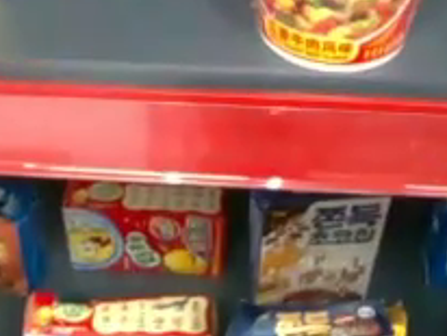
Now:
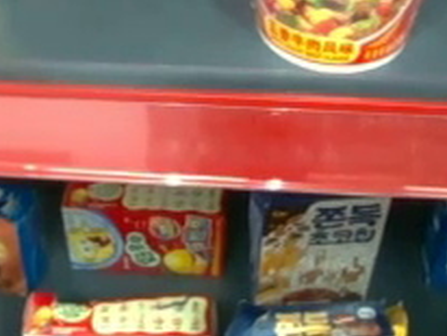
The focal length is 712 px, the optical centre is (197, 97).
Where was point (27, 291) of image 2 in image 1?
[28, 291]
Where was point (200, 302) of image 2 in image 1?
[201, 301]
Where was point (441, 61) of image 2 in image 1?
[440, 61]
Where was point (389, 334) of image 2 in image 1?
[389, 334]
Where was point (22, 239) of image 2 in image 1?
[23, 239]
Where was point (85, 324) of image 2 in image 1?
[86, 323]
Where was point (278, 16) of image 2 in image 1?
[278, 15]
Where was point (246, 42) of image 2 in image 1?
[245, 41]
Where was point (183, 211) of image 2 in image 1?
[183, 211]
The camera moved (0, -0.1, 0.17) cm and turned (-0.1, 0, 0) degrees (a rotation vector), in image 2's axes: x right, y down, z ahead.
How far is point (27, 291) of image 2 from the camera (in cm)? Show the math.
Match in image 1: (28, 291)
Lens distortion: small
With the camera's turn undone = (28, 291) rotated by (0.1, 0, 0) degrees = (28, 290)
Shift in x = 28 − 27 = 1 px, too small to triangulate
Depth by eye ≈ 65.1 cm
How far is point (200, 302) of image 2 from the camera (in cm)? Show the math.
Match in image 1: (201, 301)
Lens distortion: small
With the camera's turn undone = (201, 301) rotated by (0.1, 0, 0) degrees = (201, 300)
Shift in y = 300 − 302 = -2 px, too small to triangulate
Depth by eye ≈ 56.5 cm
